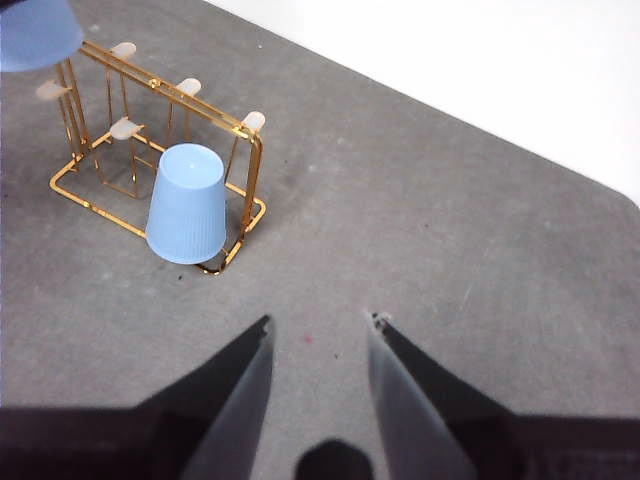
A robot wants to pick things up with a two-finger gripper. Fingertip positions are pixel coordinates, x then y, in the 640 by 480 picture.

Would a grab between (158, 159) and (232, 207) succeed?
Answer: Yes

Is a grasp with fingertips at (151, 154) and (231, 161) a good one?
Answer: No

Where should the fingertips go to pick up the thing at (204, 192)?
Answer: [[142, 190], [233, 196]]

